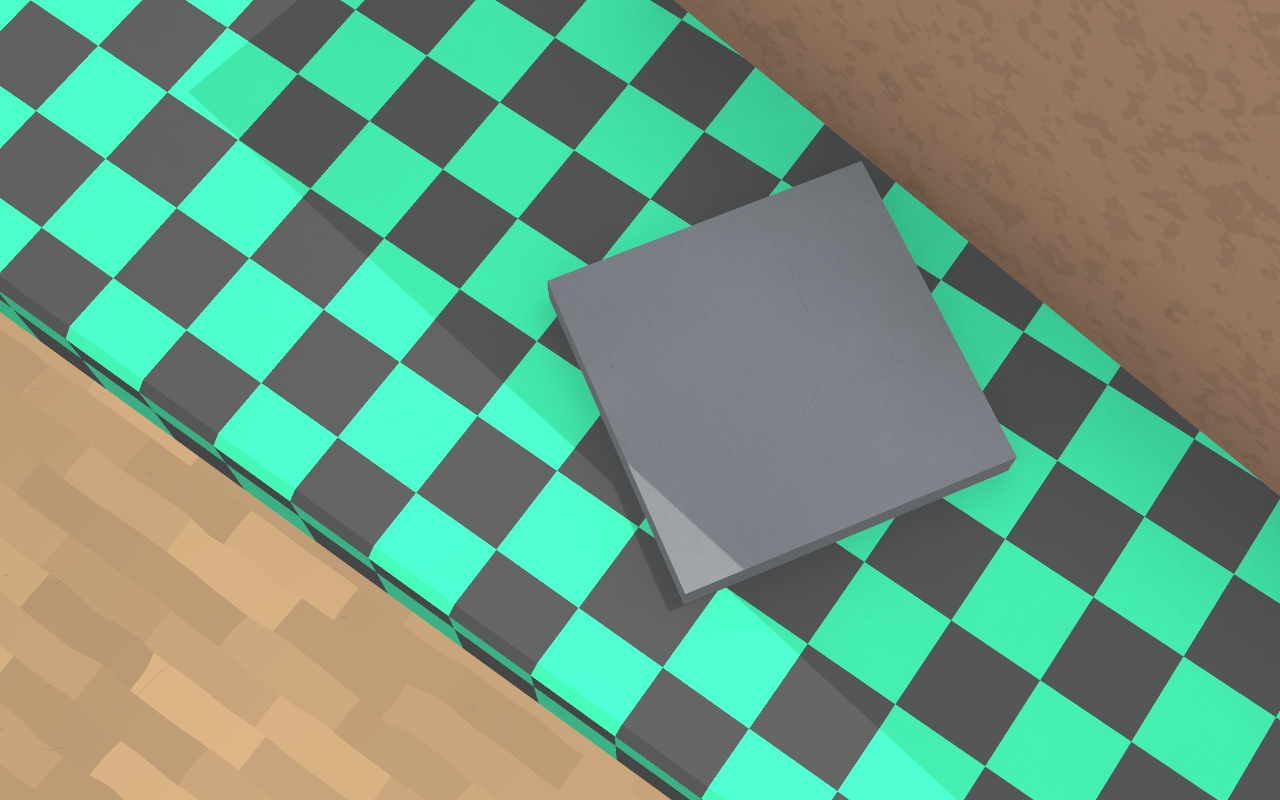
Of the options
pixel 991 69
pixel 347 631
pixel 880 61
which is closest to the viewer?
pixel 991 69

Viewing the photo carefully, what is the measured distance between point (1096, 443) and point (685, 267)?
0.260 ft

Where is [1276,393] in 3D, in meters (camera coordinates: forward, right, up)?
(0.278, 0.103, 0.001)

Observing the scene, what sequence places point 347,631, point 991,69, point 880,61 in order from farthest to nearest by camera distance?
point 347,631
point 880,61
point 991,69

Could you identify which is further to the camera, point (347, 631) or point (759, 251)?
point (347, 631)

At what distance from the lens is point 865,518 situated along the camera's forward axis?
29.2 cm

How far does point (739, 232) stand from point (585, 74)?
47mm

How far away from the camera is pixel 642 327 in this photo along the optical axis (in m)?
0.30

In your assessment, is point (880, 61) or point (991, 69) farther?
point (880, 61)

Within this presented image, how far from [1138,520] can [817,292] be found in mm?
69

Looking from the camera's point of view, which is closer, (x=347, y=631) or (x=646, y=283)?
(x=646, y=283)

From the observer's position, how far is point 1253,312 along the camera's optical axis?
10.49 inches

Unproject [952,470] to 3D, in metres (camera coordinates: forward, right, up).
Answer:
(0.295, 0.054, -0.012)

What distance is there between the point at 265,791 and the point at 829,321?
0.83m

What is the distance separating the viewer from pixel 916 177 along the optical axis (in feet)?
1.03

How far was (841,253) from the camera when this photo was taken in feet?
1.01

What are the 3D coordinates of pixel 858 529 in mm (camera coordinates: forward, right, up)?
(296, 38, -22)

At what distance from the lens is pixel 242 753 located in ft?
3.48

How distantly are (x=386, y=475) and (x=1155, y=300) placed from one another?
13.4cm

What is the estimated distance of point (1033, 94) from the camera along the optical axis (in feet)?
0.88

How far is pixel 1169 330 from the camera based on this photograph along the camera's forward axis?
0.946 ft

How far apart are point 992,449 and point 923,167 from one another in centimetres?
5.3

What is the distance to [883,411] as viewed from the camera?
29.8 cm
